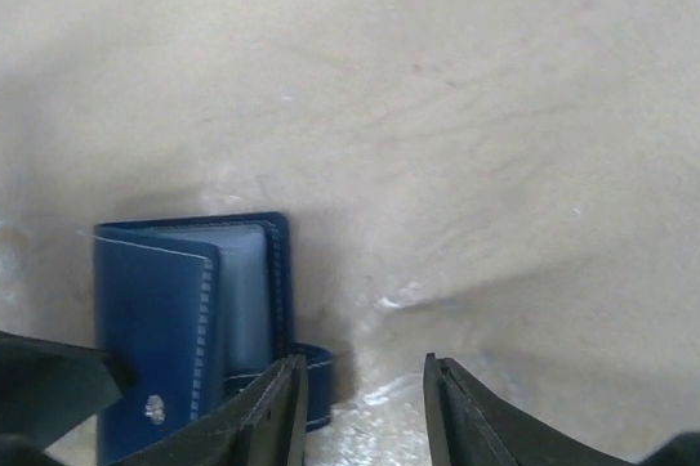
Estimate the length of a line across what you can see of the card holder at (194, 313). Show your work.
Actual size ≈ 6.3 cm
Edges: (99, 345), (292, 332)
Size in the image = sqrt((292 - 99)^2 + (345 - 332)^2) = 193 px
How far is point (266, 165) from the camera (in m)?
0.188
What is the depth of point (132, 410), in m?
0.174
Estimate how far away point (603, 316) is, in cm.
15.1
